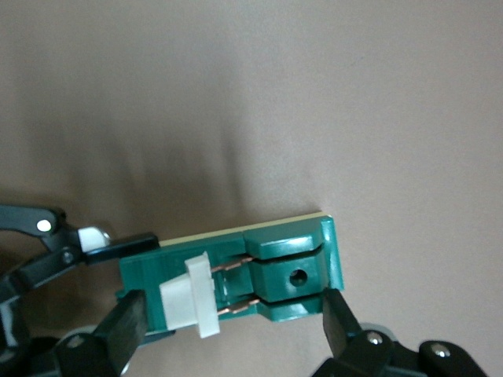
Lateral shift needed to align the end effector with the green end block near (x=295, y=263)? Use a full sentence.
To be in line with the green end block near (x=295, y=263), the fingertips should slide 0.031 m right.
